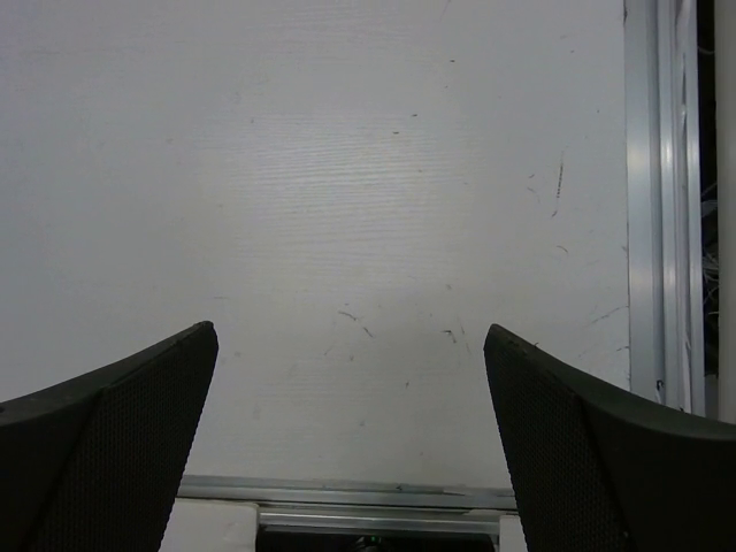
Query: Tell me the distance from the camera to point <41, 201>. Measure in centimetres. Format: JSON
Result: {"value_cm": 41.2}
Query: Estimate depth: point <90, 273>. Measure in centimetres. Format: JSON
Result: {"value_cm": 40.6}
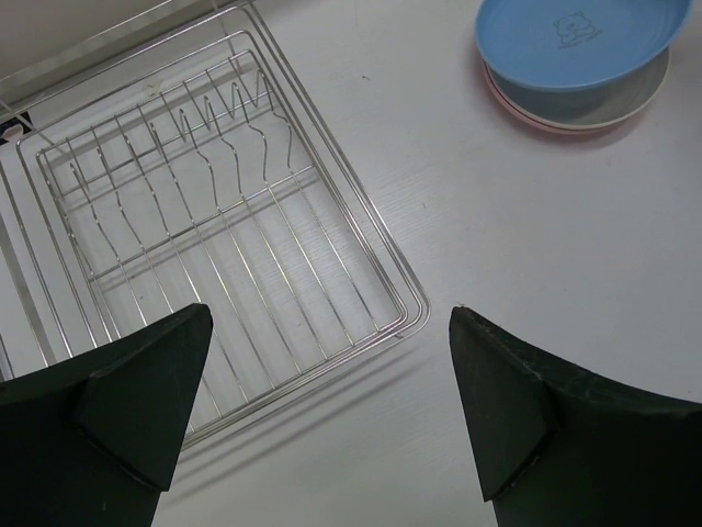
Query: Tell me the distance from the camera to point <193, 80>. Measure in centimetres. Format: JSON
Result: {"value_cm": 53.1}
Query: Estimate depth: point <520, 146>. Measure in centimetres. Format: JSON
Result: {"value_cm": 49.7}
